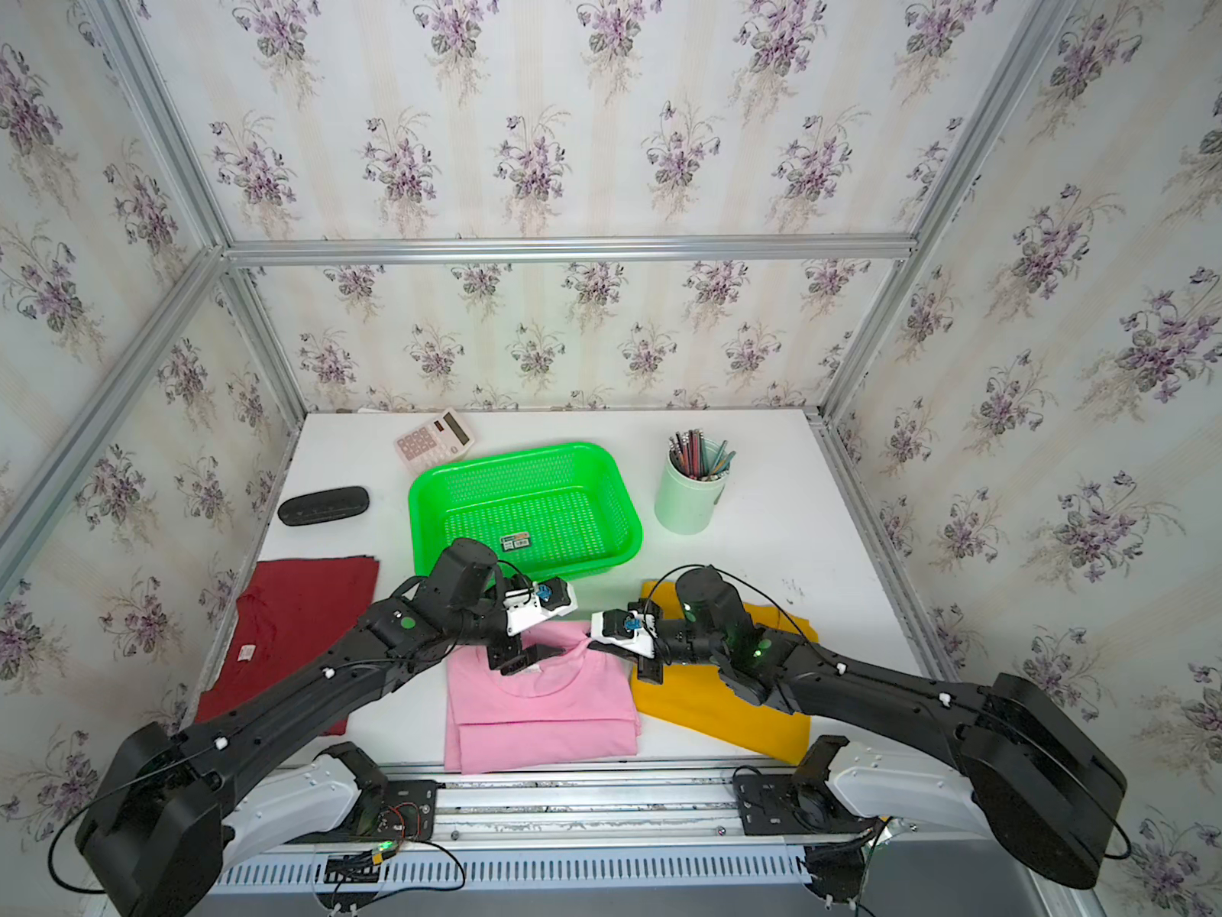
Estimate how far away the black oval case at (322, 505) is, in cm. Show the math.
True span: about 16.6 cm
Edge pixels: (277, 514), (368, 496)
Span in pixels = sqrt((368 - 277)^2 + (514 - 496)^2) = 93 px
Focal length: about 560 px
Depth = focal length * true span / span in pixels = 560 * 16.6 / 93 = 100.0 cm
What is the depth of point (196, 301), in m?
0.855
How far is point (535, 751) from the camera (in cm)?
78.1
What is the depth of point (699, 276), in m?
1.046
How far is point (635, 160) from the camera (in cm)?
88.6
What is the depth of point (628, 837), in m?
0.736
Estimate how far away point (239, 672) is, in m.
0.860
